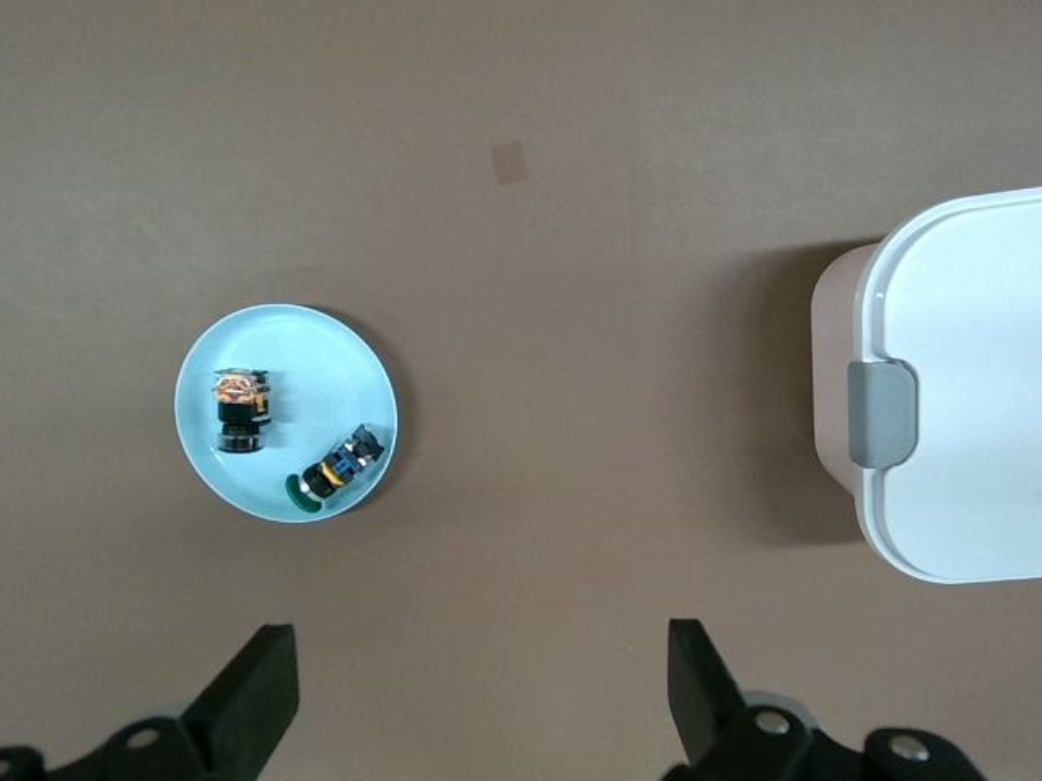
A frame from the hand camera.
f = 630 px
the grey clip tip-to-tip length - 6.5 centimetres
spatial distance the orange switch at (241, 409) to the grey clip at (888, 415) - 46.1 centimetres
